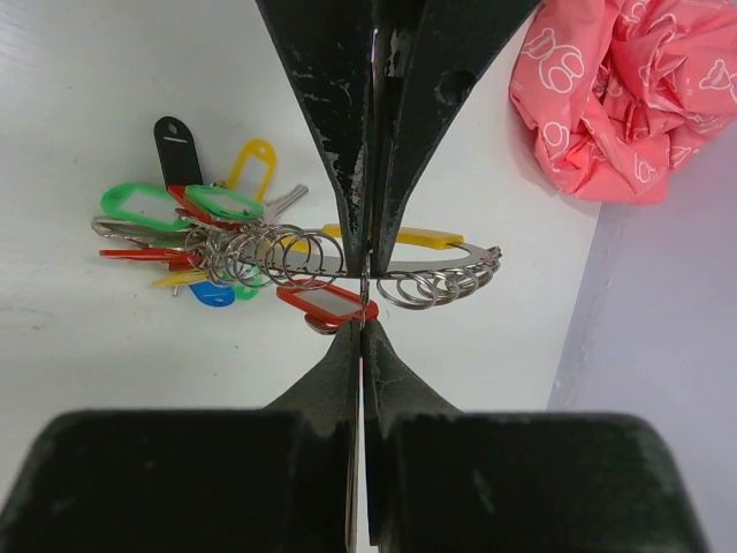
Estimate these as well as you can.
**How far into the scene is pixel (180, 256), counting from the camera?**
Close to 205mm.

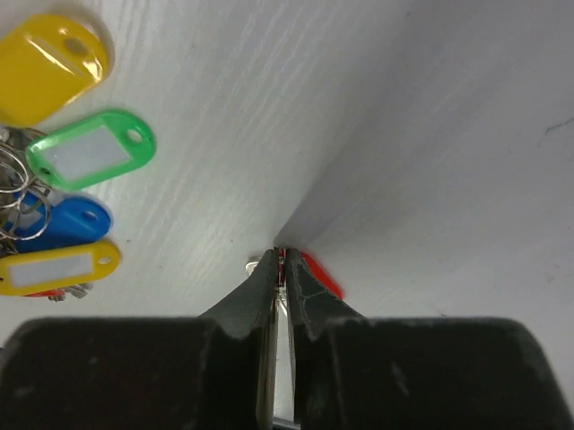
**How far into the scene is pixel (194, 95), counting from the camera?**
Close to 107mm.

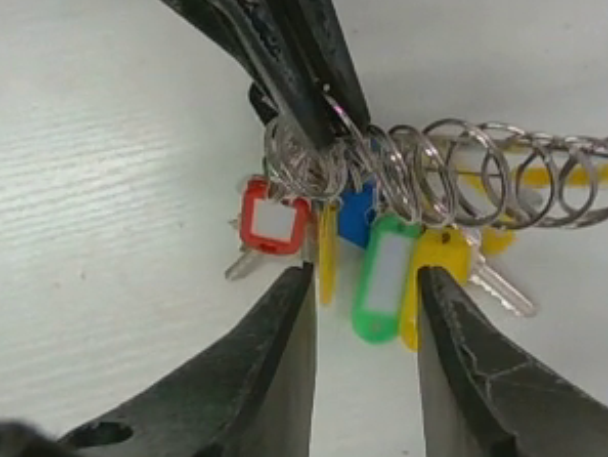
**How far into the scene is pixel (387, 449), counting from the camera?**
Close to 298mm.

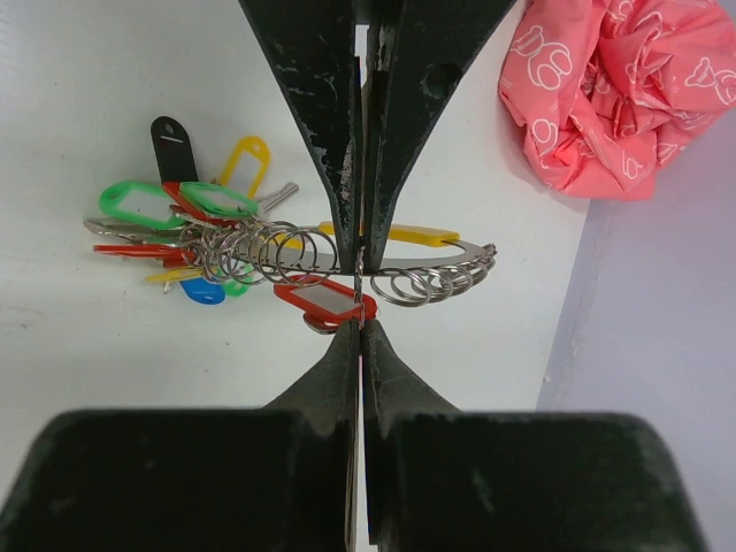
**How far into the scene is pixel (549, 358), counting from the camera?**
Close to 659mm.

